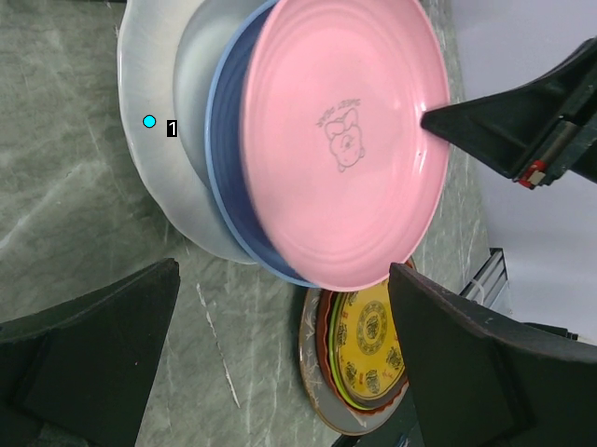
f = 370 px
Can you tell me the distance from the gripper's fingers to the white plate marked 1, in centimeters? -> 10.0 cm
